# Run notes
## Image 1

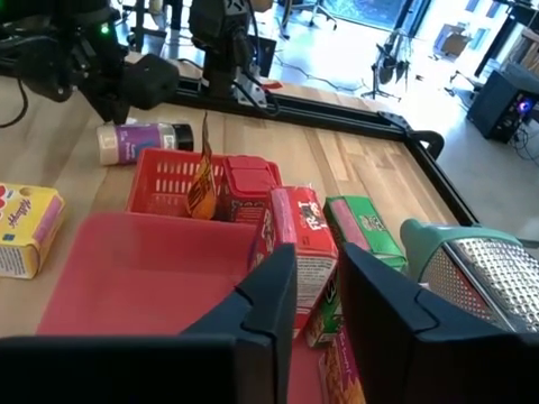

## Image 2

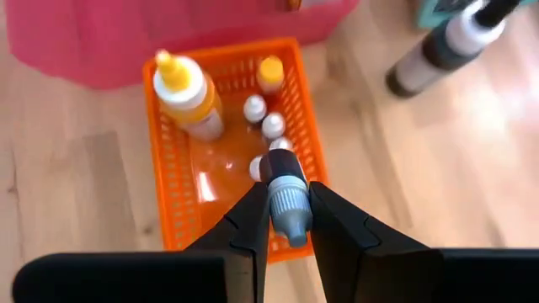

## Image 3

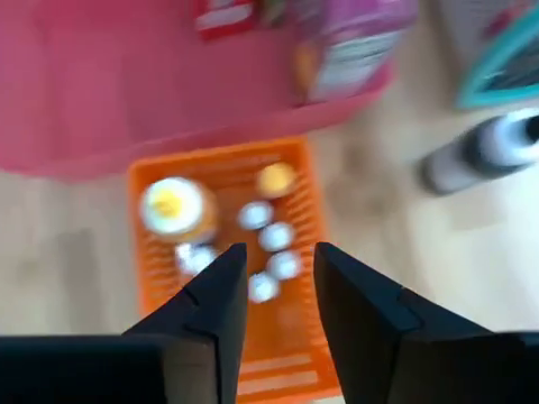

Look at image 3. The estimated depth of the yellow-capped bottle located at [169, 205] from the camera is 17 cm.
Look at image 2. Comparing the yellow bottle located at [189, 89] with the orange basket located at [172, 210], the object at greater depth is the orange basket.
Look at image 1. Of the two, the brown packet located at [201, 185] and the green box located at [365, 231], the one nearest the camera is the green box.
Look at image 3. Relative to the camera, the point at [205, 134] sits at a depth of 22 cm.
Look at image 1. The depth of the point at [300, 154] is 57 cm.
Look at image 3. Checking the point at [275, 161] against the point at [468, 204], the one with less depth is the point at [275, 161].
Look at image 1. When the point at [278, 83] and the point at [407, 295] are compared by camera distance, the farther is the point at [278, 83].
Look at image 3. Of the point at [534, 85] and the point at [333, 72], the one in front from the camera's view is the point at [333, 72].
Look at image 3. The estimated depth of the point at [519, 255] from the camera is 28 cm.
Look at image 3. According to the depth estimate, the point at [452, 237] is 28 cm from the camera.
